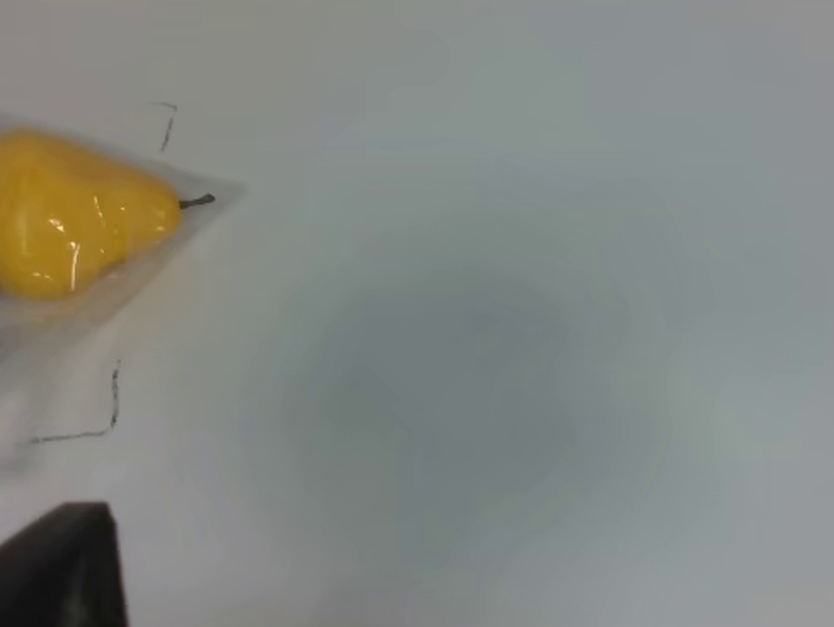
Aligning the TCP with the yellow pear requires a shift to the left.
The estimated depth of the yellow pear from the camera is 46.9cm.
